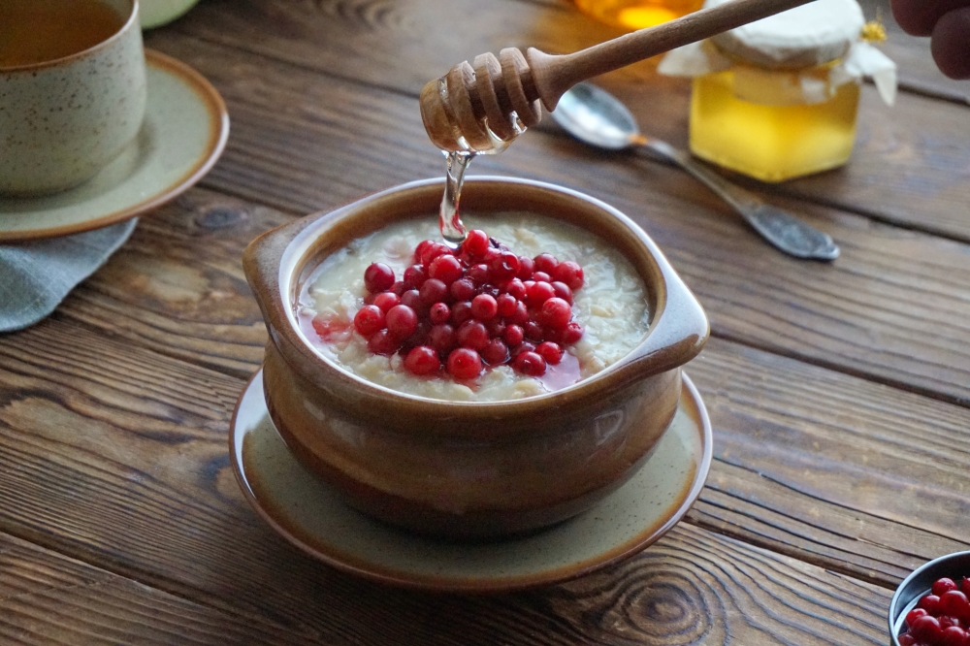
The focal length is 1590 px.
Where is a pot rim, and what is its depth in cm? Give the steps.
Pixel: (600, 385)
Edge pixels: (251, 284), (705, 335)
Apparent size = sqrt((705 - 251)**2 + (335 - 284)**2) = 457 px
Actual size ~ 14.0 cm
Distance = focal length * actual size / apparent size = 1590 * 14.0 / 457 = 48.7 cm
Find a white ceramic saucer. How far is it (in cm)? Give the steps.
Pixel: (469, 561)
Edge pixels: (256, 510), (683, 514)
Apparent size = sqrt((683 - 256)**2 + (514 - 510)**2) = 427 px
Actual size ~ 13.3 cm
Distance = focal length * actual size / apparent size = 1590 * 13.3 / 427 = 49.5 cm
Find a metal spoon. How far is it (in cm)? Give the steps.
Pixel: (624, 133)
Edge pixels: (562, 98), (837, 257)
Apparent size = sqrt((837 - 562)**2 + (257 - 98)**2) = 318 px
Actual size ~ 14.4 cm
Distance = focal length * actual size / apparent size = 1590 * 14.4 / 318 = 72.0 cm
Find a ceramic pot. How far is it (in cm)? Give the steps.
Pixel: (468, 437)
Edge pixels: (267, 364), (674, 406)
Apparent size = sqrt((674 - 267)**2 + (406 - 364)**2) = 409 px
Actual size ~ 12.3 cm
Distance = focal length * actual size / apparent size = 1590 * 12.3 / 409 = 47.8 cm
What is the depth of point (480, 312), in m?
0.51
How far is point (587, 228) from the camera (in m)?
0.56
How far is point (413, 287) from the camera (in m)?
0.53
